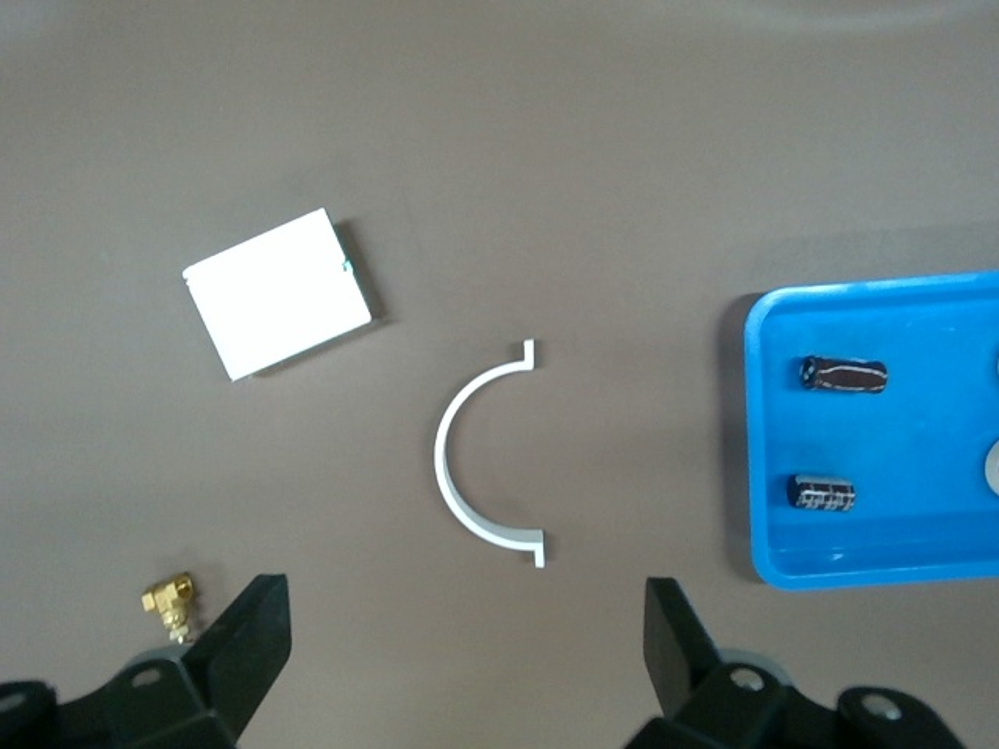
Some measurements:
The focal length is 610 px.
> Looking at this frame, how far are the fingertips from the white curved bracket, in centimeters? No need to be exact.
38
